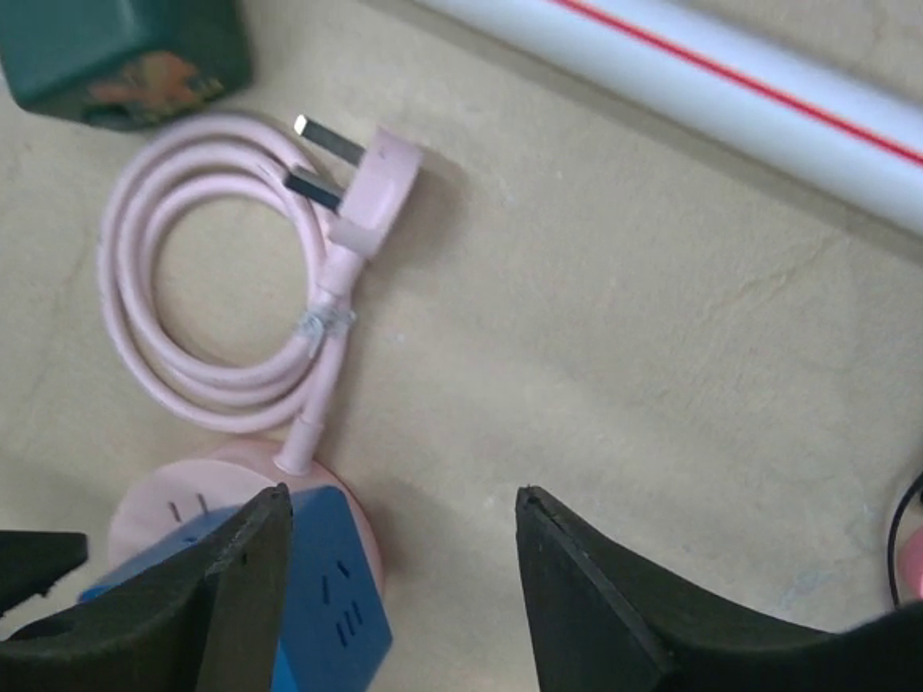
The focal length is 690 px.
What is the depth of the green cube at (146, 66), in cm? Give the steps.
Physical size ≈ 7.2 cm
Endpoints: (0, 66), (252, 66)
Size in the image = 252 − 0 = 252 px
Distance = focal length × physical size / size in the image = 690 × 7.2 / 252 = 19.7 cm
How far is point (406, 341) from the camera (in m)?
0.24
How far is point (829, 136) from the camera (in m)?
0.17
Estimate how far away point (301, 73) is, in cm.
22.9
